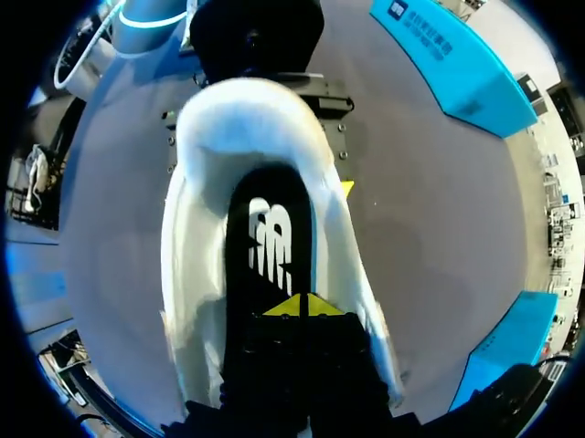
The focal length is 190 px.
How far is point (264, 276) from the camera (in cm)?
11.3
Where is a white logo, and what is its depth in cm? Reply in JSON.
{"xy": [271, 232], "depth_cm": 11.5}
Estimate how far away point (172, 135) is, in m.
0.10
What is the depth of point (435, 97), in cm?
20.5
